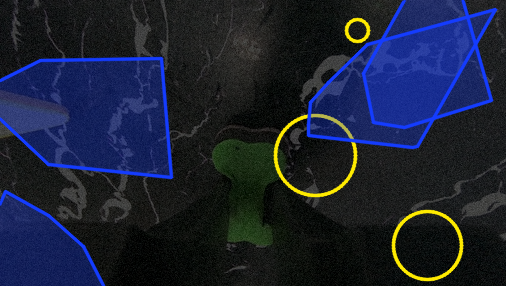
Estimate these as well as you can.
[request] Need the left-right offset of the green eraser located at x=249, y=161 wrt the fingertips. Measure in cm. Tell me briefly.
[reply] Something like 0.6 cm right.
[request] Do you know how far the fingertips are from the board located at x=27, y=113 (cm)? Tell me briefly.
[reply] 11.3 cm.
